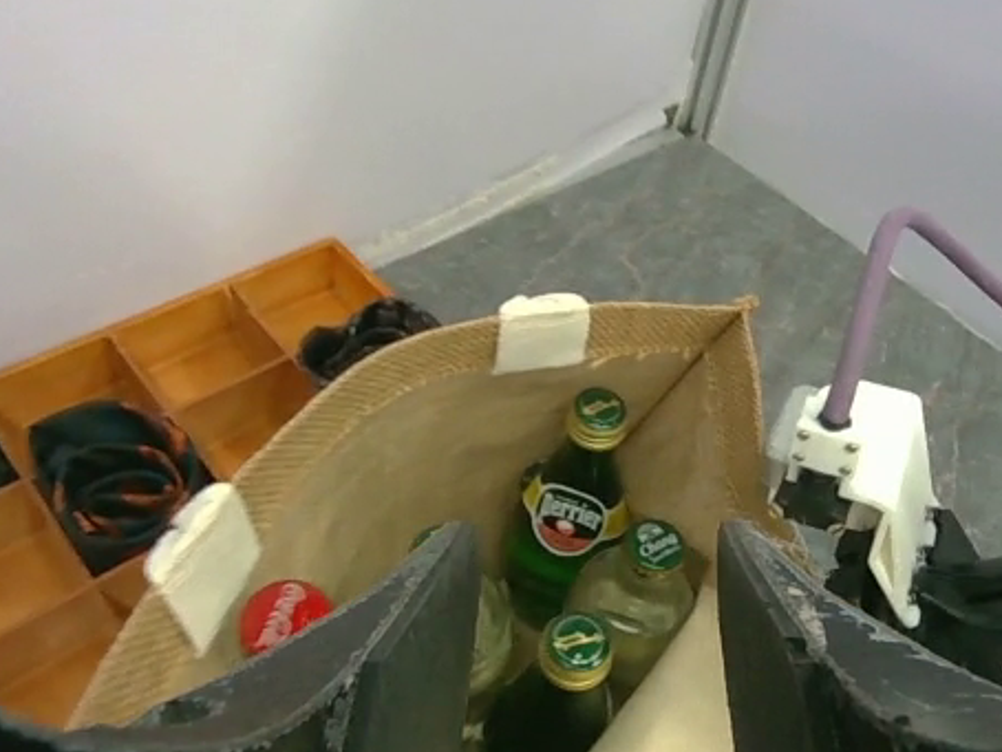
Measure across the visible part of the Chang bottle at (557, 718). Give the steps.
Real span ≈ 4.2 cm
Edge pixels: (511, 686), (592, 742)
Span in pixels = sqrt((592 - 511)^2 + (742 - 686)^2) = 98 px
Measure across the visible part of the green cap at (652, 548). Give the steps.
Real span ≈ 2.5 cm
Edge pixels: (625, 548), (683, 548)
Span in pixels = 683 - 625 = 58 px
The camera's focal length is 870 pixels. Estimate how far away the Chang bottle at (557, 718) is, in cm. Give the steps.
Depth = focal length * real span / span in pixels = 870 * 4.2 / 98 = 37.3 cm
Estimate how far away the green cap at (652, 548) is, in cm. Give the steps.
Depth = focal length * real span / span in pixels = 870 * 2.5 / 58 = 37.5 cm
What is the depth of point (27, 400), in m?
0.532
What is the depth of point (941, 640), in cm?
28.2
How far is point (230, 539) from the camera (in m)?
0.265
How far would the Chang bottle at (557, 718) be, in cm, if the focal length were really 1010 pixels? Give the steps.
Depth = focal length * real span / span in pixels = 1010 * 4.2 / 98 = 43.3 cm
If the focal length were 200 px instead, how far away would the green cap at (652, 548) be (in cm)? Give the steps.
Depth = focal length * real span / span in pixels = 200 * 2.5 / 58 = 8.6 cm
